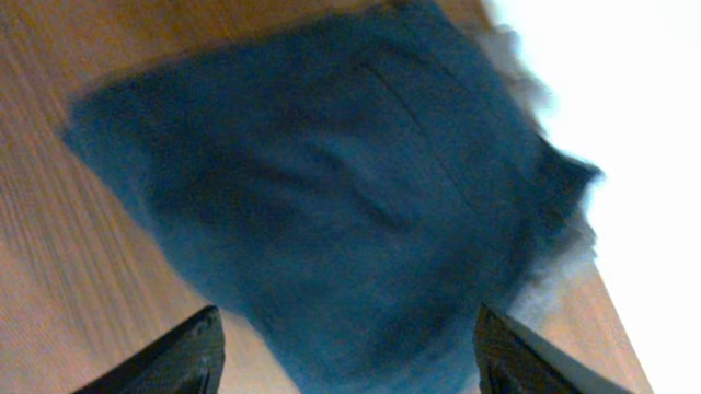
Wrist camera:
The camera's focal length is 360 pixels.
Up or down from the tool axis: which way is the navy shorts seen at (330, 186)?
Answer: Move the gripper down.
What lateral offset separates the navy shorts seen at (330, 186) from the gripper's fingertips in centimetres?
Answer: Should be 1.4 cm left.
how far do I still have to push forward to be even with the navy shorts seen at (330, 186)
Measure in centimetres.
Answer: About 15.1 cm along the axis.
